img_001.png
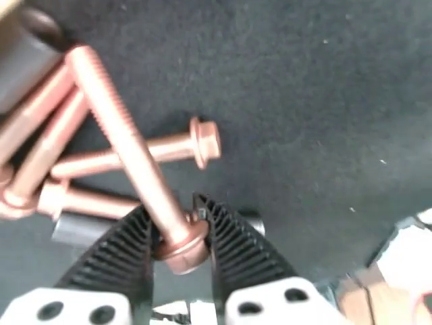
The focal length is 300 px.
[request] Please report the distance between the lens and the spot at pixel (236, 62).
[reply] Measured from the camera, the spot at pixel (236, 62) is 12 centimeters away.
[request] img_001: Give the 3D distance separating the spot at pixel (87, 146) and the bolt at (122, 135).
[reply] The spot at pixel (87, 146) and the bolt at (122, 135) sit about 6 centimeters from each other.
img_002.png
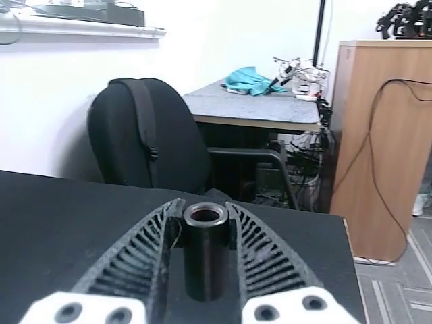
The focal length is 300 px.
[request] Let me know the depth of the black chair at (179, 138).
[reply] From where the picture was taken, the black chair at (179, 138) is about 91 centimeters away.
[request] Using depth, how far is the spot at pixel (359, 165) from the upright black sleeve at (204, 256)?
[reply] The spot at pixel (359, 165) and the upright black sleeve at (204, 256) are 121 centimeters apart.
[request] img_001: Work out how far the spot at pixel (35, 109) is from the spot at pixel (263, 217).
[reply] The spot at pixel (35, 109) and the spot at pixel (263, 217) are 14 centimeters apart.
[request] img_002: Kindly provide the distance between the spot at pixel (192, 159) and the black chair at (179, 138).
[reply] The black chair at (179, 138) lies at a distance from the spot at pixel (192, 159) of about 8 centimeters.
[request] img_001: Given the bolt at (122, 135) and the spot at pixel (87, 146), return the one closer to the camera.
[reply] In the comparison between the bolt at (122, 135) and the spot at pixel (87, 146), the closer to the camera is the bolt at (122, 135).
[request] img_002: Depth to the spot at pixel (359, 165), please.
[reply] The camera sees the spot at pixel (359, 165) at a depth of 120 centimeters.
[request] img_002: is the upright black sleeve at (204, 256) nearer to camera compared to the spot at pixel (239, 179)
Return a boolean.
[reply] true
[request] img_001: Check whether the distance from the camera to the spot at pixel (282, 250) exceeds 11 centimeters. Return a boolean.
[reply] true
